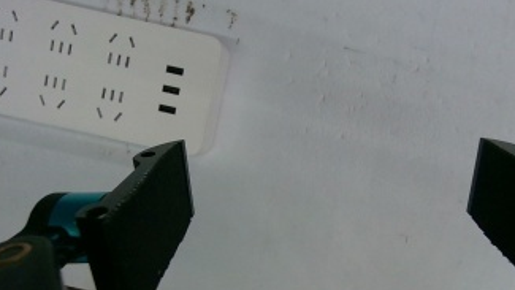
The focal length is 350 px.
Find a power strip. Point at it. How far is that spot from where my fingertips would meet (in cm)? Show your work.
Where the fingertips would meet: pixel (323, 178), depth ≈ 11.2 cm
Power strip: pixel (78, 68), depth ≈ 24.2 cm
Ahead = object depth - fingertip depth = 24.2 - 11.2 = 13.0 cm
Right of the fingertips ≈ -16.3 cm
Down from the fingertips ≈ -6.9 cm
Distance = sqrt(ahead^2 + right^2 + down^2) = sqrt(13.0^2 + (-16.3)^2 + (-6.9)^2) = 22.0 cm
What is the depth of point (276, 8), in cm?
26.7
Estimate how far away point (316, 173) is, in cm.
27.5
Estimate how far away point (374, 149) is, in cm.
27.4
